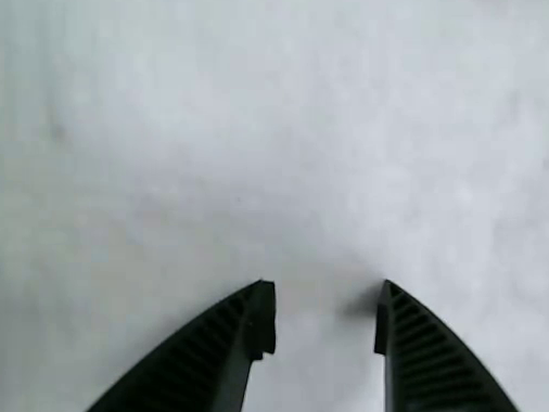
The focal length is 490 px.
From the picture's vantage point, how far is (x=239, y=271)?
12.4cm

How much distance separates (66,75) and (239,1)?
45 mm

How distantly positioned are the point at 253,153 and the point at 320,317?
0.146ft

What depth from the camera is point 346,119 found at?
0.12m

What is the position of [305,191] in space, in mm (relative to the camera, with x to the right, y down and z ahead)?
(8, -4, 119)

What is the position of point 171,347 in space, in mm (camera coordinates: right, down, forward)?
(-21, 30, 102)

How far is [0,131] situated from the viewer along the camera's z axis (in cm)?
12.6

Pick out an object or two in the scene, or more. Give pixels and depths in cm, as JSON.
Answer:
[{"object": "bare worktop", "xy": [279, 98], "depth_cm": 11.7}]

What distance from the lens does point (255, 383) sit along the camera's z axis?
0.420 feet

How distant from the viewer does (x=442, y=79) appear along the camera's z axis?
0.369 ft

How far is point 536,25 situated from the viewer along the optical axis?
0.357ft

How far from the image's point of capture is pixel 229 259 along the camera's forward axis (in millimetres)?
124

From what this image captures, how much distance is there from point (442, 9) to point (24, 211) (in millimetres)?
112

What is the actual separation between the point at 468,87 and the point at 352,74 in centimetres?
2.7

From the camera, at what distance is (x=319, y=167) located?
0.388 ft
